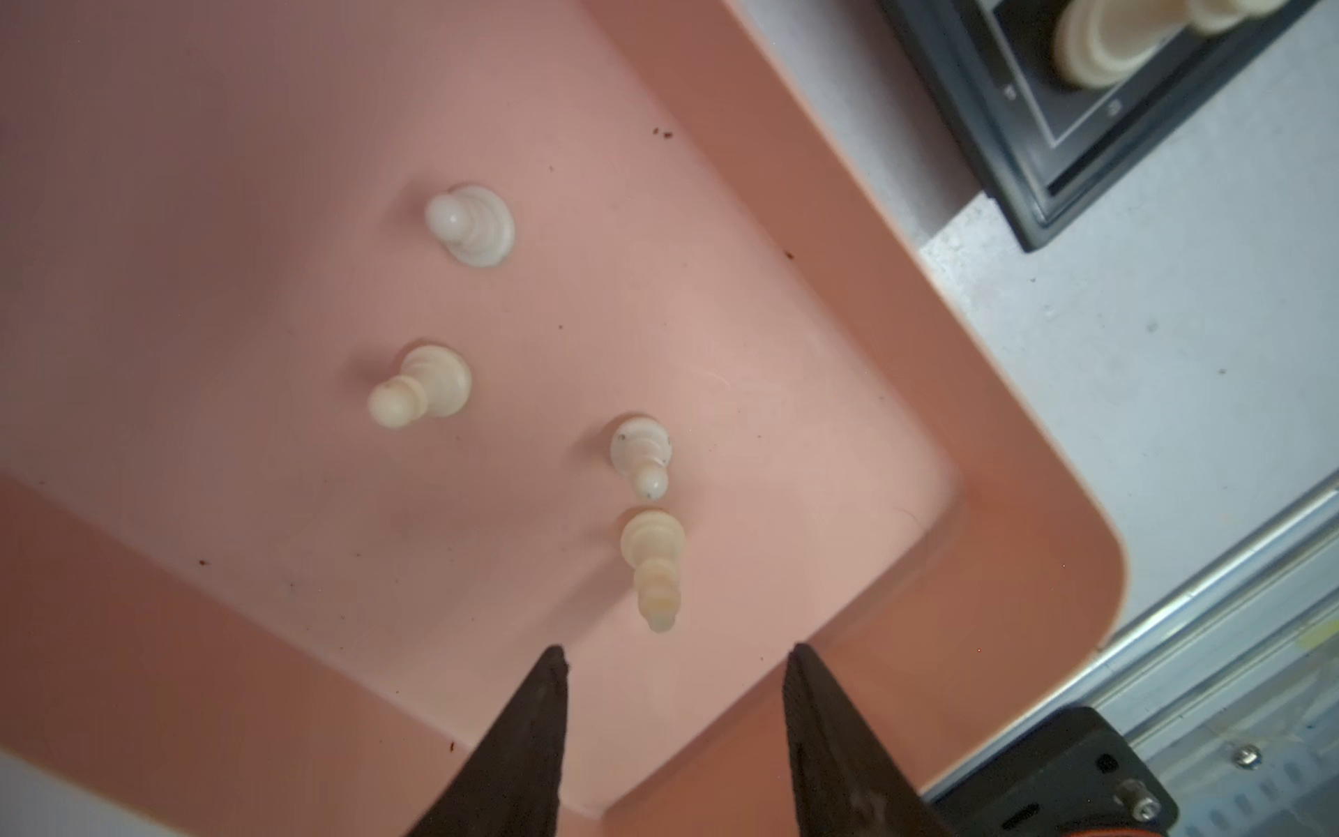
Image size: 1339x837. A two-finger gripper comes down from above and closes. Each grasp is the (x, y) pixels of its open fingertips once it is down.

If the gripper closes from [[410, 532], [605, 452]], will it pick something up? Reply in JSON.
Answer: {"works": false, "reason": "misses"}

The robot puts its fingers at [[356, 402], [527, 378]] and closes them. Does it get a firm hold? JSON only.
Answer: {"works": true}

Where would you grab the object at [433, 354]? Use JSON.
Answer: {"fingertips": [[409, 269], [465, 481]]}

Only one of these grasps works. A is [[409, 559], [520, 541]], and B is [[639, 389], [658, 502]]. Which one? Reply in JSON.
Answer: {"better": "B", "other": "misses"}

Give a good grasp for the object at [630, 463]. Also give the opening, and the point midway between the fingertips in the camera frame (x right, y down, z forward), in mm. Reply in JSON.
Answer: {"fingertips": [[621, 386], [660, 501]], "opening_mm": 31, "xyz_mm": [-8, 7, 119]}

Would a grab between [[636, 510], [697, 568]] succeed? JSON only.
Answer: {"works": true}

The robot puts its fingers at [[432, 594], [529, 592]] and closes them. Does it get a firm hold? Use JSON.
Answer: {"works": false, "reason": "misses"}

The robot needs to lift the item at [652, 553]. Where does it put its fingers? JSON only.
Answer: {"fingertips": [[582, 624], [727, 472]]}

